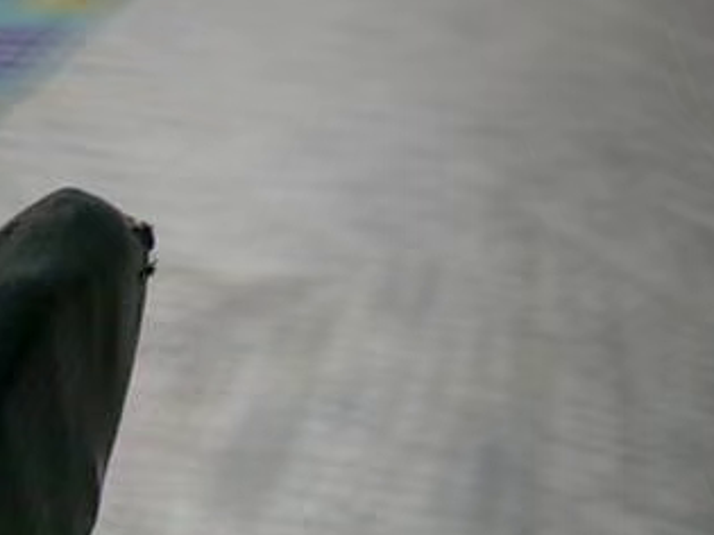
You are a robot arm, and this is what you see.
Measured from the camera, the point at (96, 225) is 0.092 m away.
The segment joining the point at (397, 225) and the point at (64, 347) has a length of 0.713 m.
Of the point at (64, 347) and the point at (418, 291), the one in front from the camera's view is the point at (64, 347).
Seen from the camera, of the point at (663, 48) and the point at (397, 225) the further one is the point at (663, 48).
